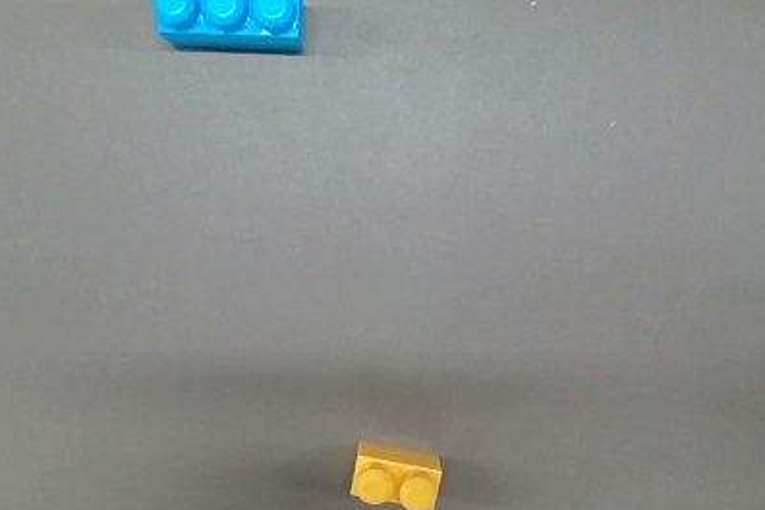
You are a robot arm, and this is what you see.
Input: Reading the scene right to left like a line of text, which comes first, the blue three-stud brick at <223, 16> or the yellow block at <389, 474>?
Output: the yellow block
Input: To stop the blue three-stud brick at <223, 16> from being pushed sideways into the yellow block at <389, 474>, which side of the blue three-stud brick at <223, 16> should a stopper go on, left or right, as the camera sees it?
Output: right
